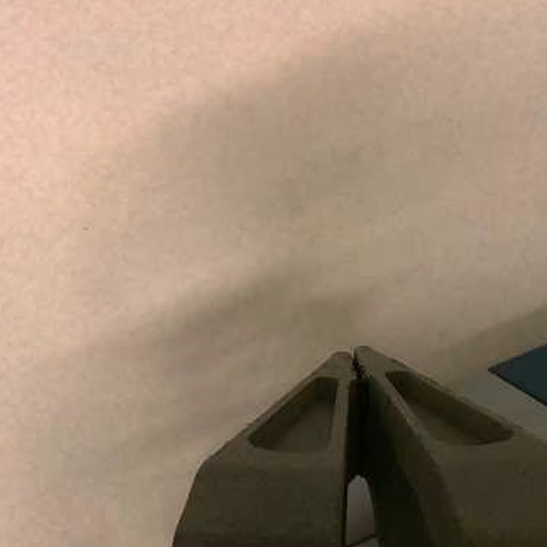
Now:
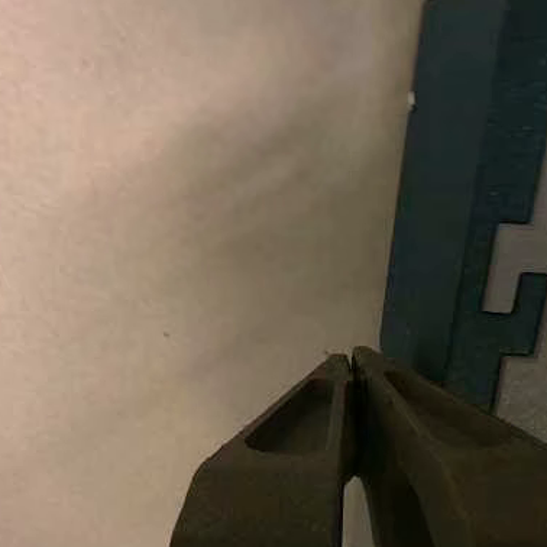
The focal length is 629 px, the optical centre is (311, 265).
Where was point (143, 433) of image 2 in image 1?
out of view
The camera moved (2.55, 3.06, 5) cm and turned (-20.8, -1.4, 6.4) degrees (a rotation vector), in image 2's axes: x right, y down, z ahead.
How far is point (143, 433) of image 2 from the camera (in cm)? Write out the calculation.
Same point in image 1: out of view, so can't triangulate
Depth by eye ≈ 19.5 cm
